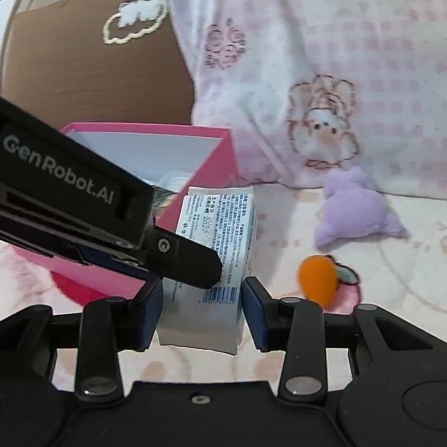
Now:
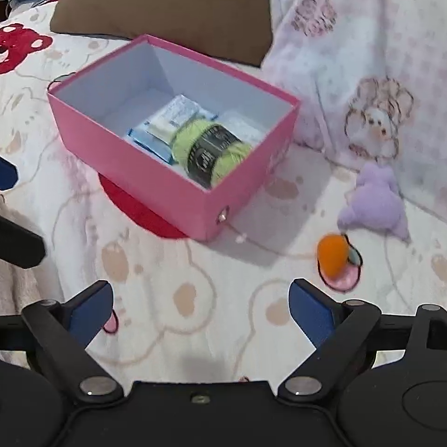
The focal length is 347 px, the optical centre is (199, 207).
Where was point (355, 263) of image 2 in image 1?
[351, 282]
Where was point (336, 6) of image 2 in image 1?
[241, 27]
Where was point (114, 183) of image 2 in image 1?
[65, 276]
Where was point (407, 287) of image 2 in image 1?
[422, 285]
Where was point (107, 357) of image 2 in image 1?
out of view
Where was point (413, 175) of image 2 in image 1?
[386, 164]
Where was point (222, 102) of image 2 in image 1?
[158, 165]
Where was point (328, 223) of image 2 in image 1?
[305, 250]
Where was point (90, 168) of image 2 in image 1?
[42, 268]
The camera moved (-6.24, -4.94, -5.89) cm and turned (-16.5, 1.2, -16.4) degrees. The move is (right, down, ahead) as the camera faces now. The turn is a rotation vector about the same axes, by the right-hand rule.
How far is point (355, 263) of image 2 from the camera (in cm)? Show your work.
In image 1: (351, 282)
Lens distortion: too large to triangulate
Estimated depth ≈ 40.0 cm
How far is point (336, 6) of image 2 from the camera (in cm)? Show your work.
In image 1: (241, 27)
Lens distortion: too large to triangulate
Estimated depth ≈ 41.1 cm
